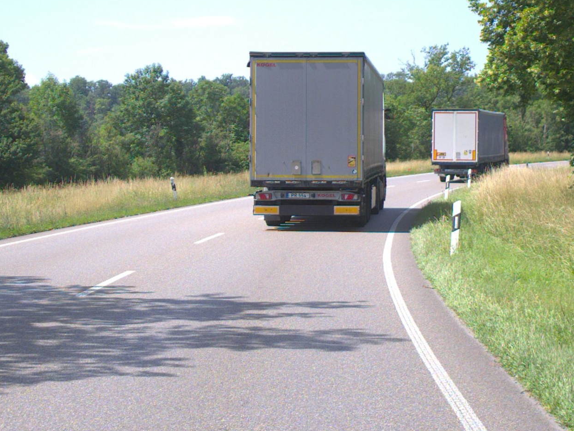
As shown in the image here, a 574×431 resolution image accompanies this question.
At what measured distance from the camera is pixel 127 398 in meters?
10.4

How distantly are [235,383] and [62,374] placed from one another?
1.31 meters

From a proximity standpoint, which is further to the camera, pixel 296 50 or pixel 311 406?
pixel 296 50

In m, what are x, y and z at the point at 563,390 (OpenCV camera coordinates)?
(1.80, 1.14, 10.39)

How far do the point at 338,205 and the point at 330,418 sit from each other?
25.4 meters

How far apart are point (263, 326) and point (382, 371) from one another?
3401 millimetres

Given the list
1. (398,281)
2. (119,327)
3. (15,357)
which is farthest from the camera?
(398,281)

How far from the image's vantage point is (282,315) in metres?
16.3

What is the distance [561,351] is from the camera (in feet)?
37.9

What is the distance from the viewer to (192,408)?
32.6 ft

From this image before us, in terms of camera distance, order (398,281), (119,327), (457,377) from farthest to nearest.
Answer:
(398,281) → (119,327) → (457,377)

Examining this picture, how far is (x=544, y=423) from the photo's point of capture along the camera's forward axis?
31.3 feet

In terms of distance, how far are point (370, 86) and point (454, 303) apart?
661 inches

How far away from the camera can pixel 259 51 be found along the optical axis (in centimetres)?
3434

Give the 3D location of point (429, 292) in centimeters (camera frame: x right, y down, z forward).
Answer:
(171, 92, 1906)

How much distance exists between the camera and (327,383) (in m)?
11.3

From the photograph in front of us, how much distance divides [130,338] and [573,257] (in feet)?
36.4

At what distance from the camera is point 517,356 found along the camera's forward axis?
12.3 metres

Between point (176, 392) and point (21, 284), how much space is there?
31.5ft

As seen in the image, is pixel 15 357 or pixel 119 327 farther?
pixel 119 327

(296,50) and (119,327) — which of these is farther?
(296,50)

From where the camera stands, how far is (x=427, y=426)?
31.1 ft

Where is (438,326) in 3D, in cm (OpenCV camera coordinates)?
(146, 106, 1531)
